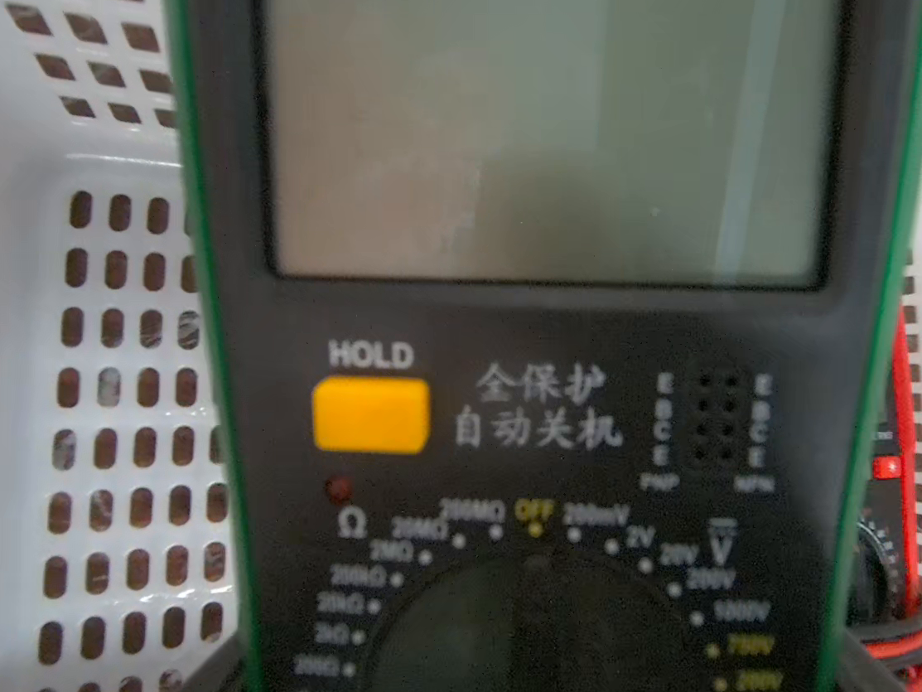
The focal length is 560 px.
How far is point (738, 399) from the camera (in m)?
0.070
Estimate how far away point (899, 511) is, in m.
0.191
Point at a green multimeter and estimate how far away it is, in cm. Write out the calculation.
Position in the image: (560, 65)
Edges: (211, 325), (893, 325)
Size in pixels = 893 - 211 = 682 px
Actual size ~ 8.4 cm
Distance from the camera = focal length * actual size / size in pixels = 560 * 8.4 / 682 = 6.9 cm
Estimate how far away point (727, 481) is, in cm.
7.1
